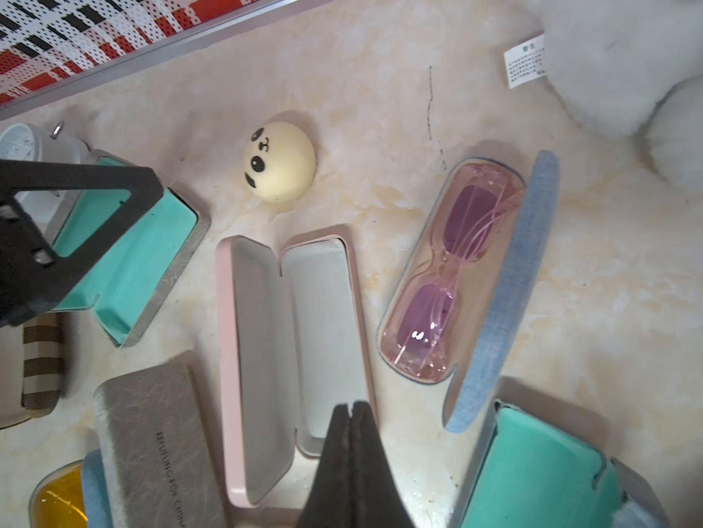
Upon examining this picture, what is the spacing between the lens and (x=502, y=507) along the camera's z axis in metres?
0.198

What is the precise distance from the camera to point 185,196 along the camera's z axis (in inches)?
13.37

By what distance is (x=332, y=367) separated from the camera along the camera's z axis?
258mm

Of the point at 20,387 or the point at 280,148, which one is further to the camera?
the point at 20,387

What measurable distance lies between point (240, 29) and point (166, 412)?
412mm

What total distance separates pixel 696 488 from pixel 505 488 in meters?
0.105

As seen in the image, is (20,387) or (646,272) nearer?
(646,272)

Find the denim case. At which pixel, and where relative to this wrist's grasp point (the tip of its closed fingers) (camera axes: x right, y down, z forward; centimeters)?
(513,284), offset (8.3, -4.0, 5.7)

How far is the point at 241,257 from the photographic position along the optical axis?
21.9 centimetres

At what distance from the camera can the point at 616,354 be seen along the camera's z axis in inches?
7.84

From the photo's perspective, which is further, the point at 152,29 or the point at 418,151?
the point at 152,29

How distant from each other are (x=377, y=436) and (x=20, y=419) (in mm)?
469

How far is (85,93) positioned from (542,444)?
0.683m

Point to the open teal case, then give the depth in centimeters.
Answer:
(139, 275), 33.8 centimeters

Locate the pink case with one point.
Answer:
[290, 328]

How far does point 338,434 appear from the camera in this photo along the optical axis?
8.1 centimetres

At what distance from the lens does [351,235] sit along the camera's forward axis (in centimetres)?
27.0

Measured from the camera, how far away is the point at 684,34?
0.448 feet

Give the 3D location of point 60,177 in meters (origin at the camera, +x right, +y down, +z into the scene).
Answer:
(-0.148, -0.041, 0.147)

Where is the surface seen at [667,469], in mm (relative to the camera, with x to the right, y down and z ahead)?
(193, 117, 184)
